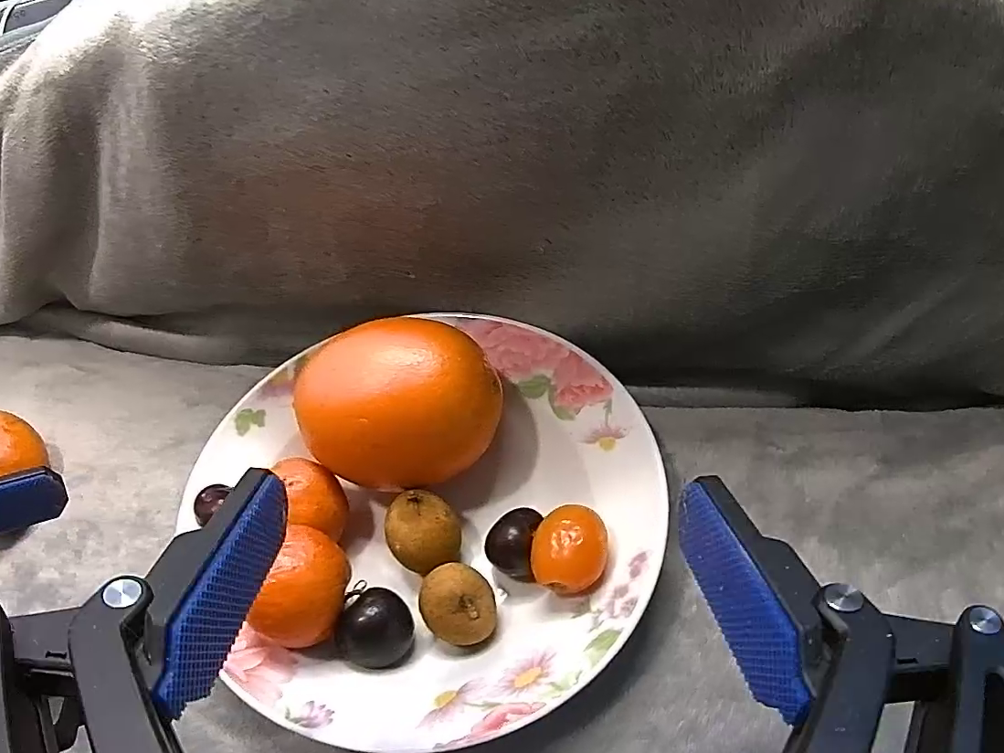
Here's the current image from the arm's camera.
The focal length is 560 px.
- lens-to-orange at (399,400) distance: 7.1 in
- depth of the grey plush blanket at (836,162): 5.9 in
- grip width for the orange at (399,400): 2.9 in
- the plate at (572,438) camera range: 8.3 in
